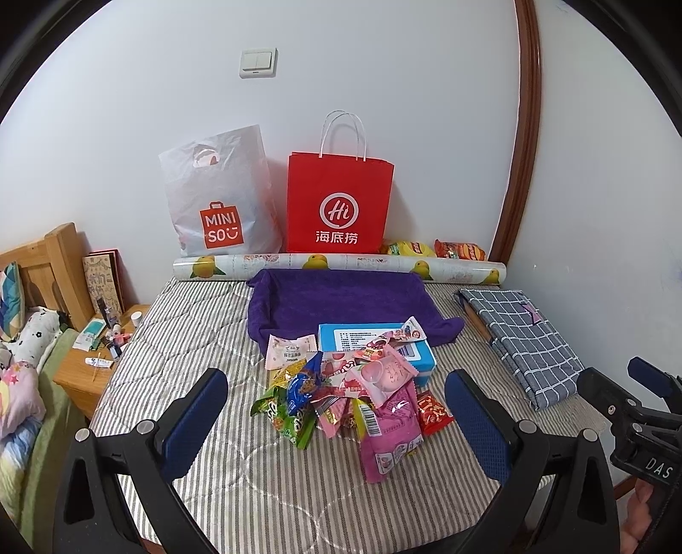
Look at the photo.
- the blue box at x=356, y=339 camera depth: 0.36 meters
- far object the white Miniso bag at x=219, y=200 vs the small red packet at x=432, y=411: the white Miniso bag
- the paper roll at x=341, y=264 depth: 0.57 meters
